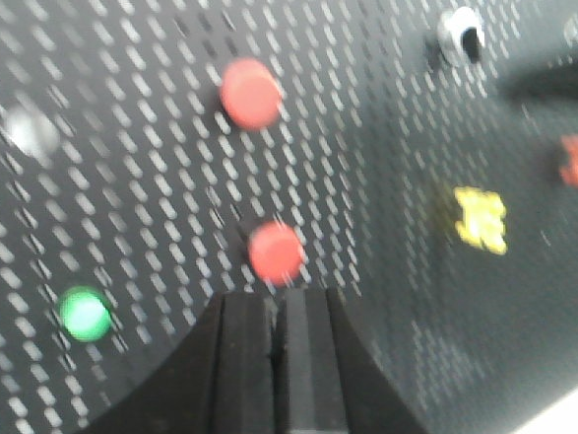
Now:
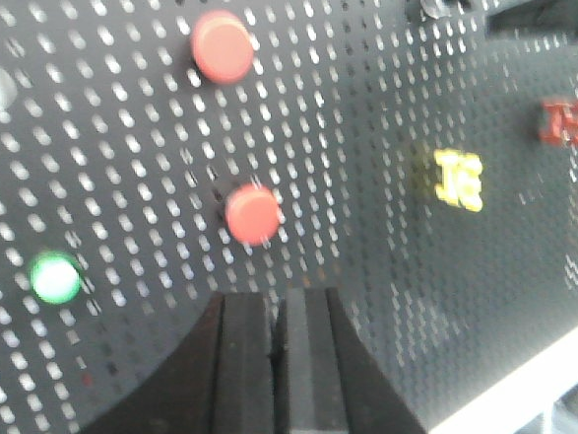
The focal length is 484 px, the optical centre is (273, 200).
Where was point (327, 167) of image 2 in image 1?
[350, 207]
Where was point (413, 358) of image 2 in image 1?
[435, 399]
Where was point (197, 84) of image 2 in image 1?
[227, 130]
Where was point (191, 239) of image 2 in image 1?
[216, 277]
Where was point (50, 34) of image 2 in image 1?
[92, 85]
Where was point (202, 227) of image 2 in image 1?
[226, 266]
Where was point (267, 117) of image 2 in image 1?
[292, 161]
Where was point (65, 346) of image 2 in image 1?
[91, 383]
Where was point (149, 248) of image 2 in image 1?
[175, 286]
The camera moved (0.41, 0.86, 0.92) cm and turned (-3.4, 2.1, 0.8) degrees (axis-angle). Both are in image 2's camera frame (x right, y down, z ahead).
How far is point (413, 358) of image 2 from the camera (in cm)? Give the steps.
In image 1: (435, 399)
Lens distortion: small
Without the rotation = (435, 399) rotated by (3.4, -2.1, -0.8) degrees = (415, 362)
Parallax in y = 362 − 358 = 4 px, too small to triangulate
Estimated depth ≈ 48.5 cm
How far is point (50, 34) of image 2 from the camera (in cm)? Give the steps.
In image 1: (92, 85)
Lens distortion: small
Without the rotation = (92, 85) rotated by (3.4, -2.1, -0.8) degrees = (67, 55)
Parallax in y = 55 − 34 = 21 px
Pixels from centre = 55 − 200 = -145 px
Depth = (focal length × move down − pixels from centre × move ahead) / parallax = (484 × 0.86 − (-145) × 0.92) / 21 = (416.24 − (-133.4)) / 21 = 549.64 / 21 = 26.2 cm
